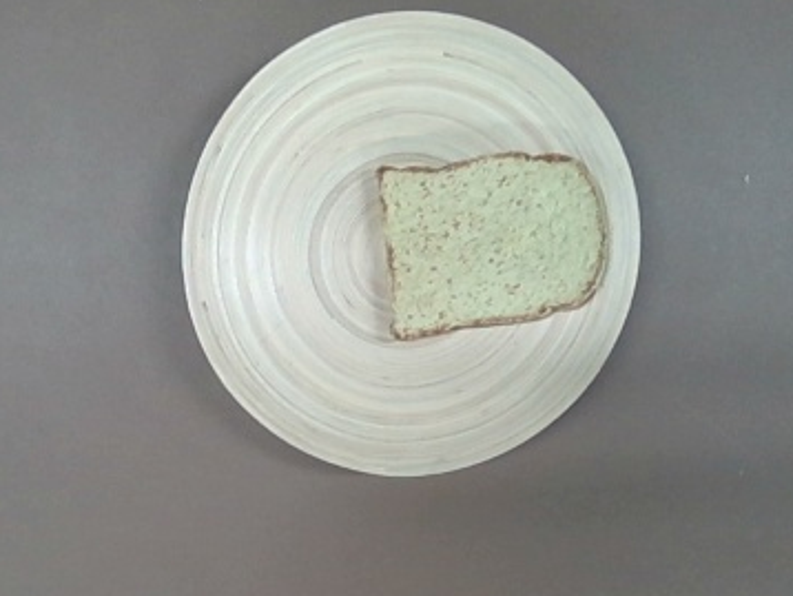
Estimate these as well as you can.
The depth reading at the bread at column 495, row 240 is 22 in.
